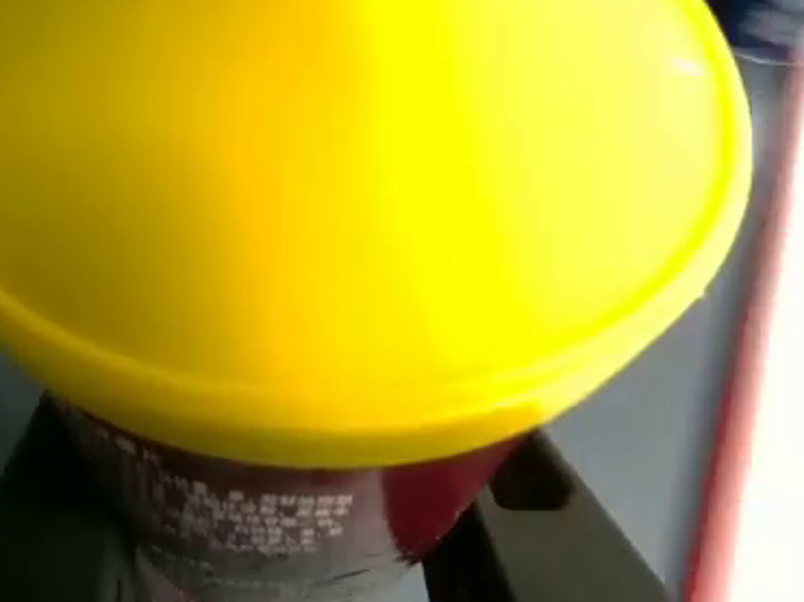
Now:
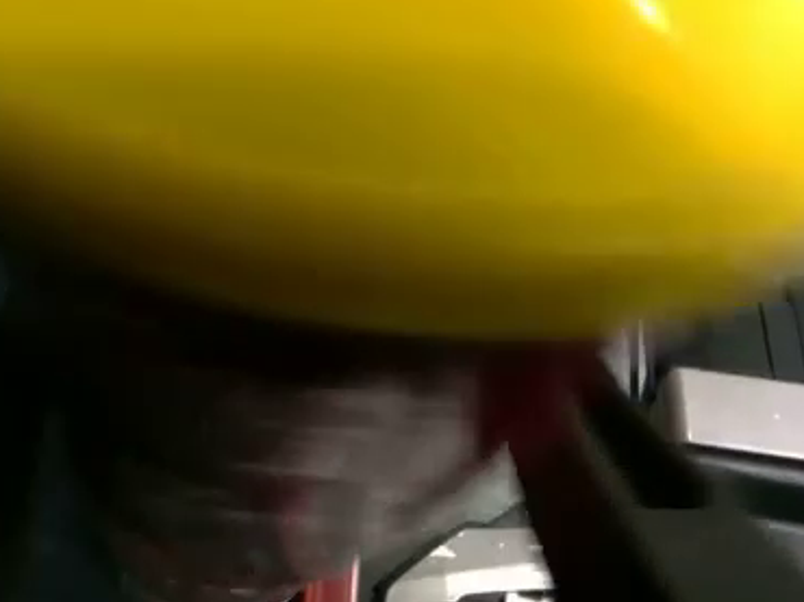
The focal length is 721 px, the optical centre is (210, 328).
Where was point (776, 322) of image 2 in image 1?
out of view
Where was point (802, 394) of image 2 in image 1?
out of view
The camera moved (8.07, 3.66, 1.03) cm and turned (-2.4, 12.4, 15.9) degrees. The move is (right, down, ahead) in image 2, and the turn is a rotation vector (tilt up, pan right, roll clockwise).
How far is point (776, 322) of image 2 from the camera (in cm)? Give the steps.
In image 1: out of view, so can't triangulate
Depth ≈ 45.0 cm
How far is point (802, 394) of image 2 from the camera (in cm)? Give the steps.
In image 1: out of view, so can't triangulate
Depth ≈ 41.8 cm
